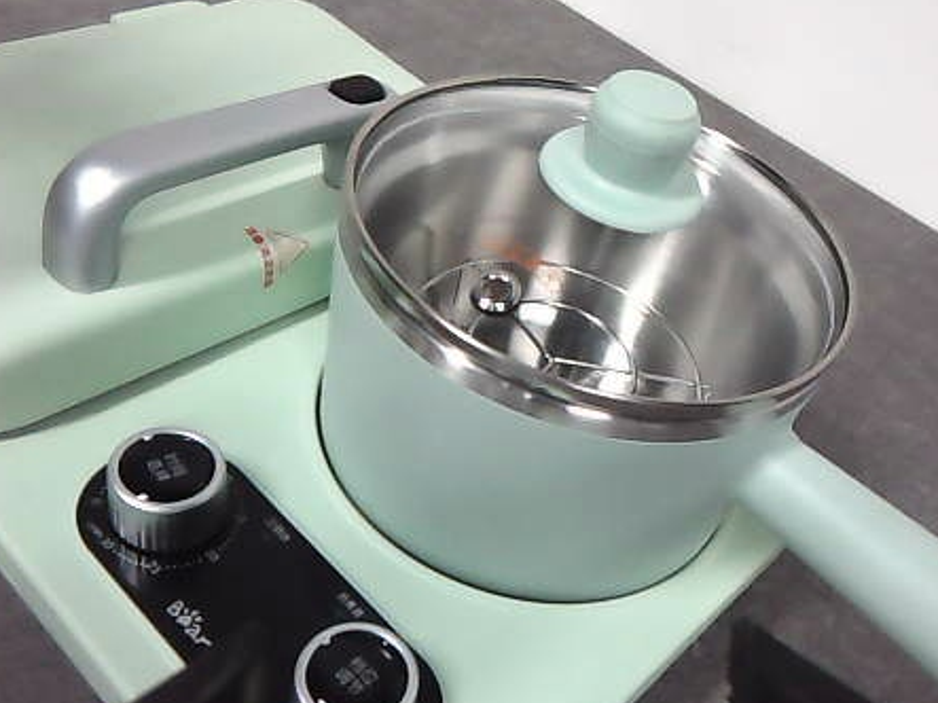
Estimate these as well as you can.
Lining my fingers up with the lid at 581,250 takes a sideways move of 1.1 inches right.
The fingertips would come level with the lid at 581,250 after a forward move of 8.2 inches.
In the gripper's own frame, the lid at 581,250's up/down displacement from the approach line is 0.5 inches up.
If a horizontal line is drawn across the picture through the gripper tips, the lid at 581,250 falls above it.
